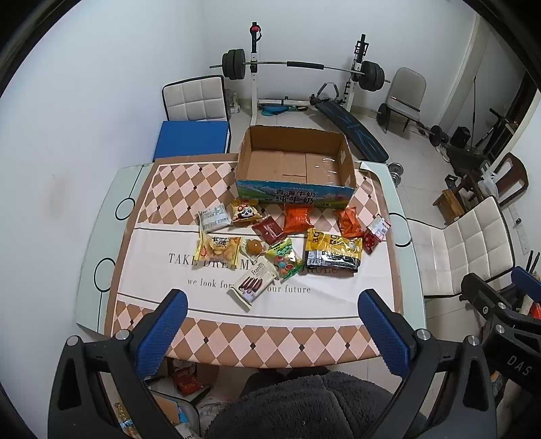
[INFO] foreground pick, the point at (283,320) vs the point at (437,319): point at (283,320)
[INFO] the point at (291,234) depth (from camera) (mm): 579
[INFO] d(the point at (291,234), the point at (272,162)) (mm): 272
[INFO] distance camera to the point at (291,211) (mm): 594
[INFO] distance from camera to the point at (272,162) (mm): 688
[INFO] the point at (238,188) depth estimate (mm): 544
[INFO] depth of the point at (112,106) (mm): 550
